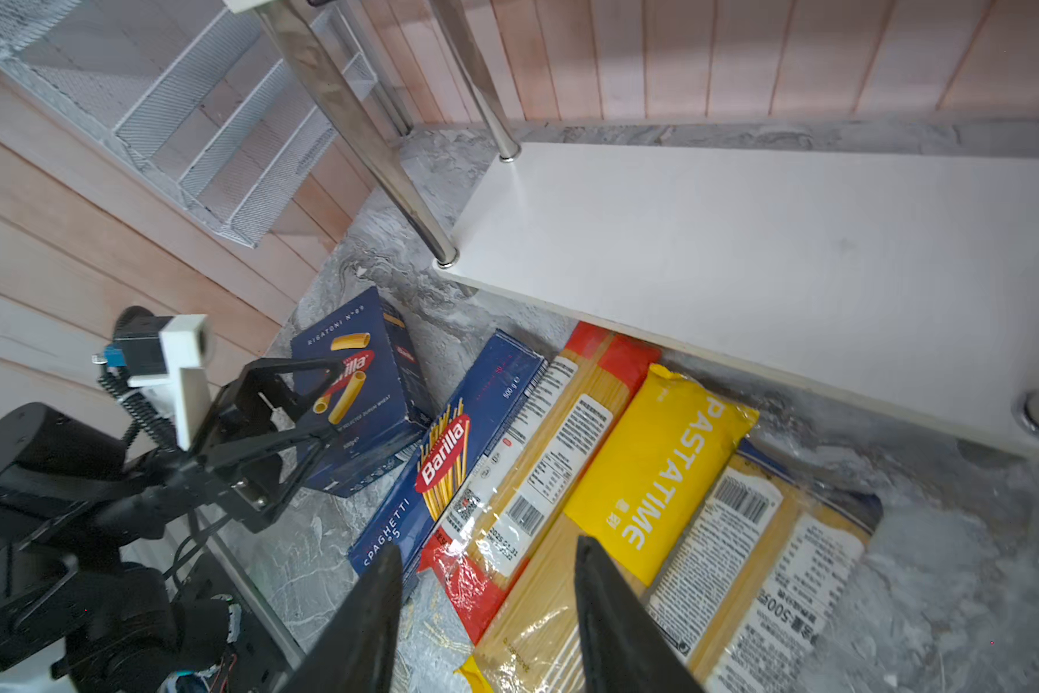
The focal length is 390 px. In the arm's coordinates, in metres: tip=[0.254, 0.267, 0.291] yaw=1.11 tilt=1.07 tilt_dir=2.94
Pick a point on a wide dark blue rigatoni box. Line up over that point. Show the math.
Wide dark blue rigatoni box: at (377, 402)
Going straight down, the gripper lands at: (610, 576)
Gap right in the picture: about -0.212 m
Gap up in the picture: about 0.152 m
Picture right, in the arm's axes = (cos(yaw), sin(yaw)) = (cos(1.11), sin(1.11)) = (0.445, 0.896)
Picture up, in the arm's axes = (-sin(yaw), cos(yaw)) = (-0.896, 0.445)
Move = gap right * picture right + gap up * picture up = -0.212 * (0.445, 0.896) + 0.152 * (-0.896, 0.445) = (-0.231, -0.122) m
Goal = tip + move = (0.254, 0.267) + (-0.231, -0.122) = (0.023, 0.145) m
Length of the move = sqrt((-0.231)^2 + (-0.122)^2) = 0.261 m
Lined up before the move (within 0.02 m)? 0.261 >= 0.02, so no
